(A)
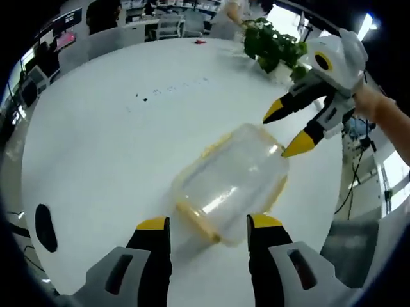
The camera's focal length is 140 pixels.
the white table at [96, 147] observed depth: 206 mm
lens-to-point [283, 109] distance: 183 mm
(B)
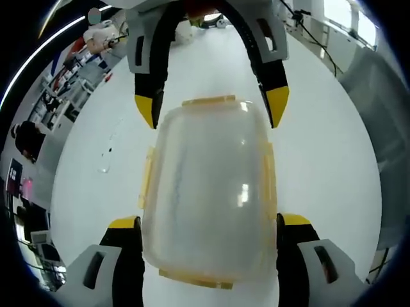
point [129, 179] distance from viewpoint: 214 mm
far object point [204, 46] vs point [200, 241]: Point [204, 46]
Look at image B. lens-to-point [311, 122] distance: 179 mm
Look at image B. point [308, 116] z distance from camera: 184 mm
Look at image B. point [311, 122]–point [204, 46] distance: 446 mm
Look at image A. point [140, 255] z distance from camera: 49 mm
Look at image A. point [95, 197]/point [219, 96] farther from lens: Point [219, 96]
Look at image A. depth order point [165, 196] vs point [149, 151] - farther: Point [149, 151]
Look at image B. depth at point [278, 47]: 64 mm
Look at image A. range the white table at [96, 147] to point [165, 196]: 179 mm
